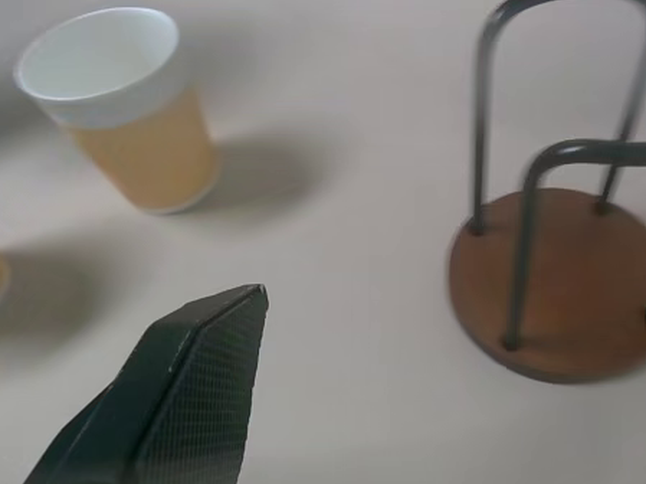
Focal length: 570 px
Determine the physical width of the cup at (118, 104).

~66 mm

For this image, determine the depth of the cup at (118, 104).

~251 mm

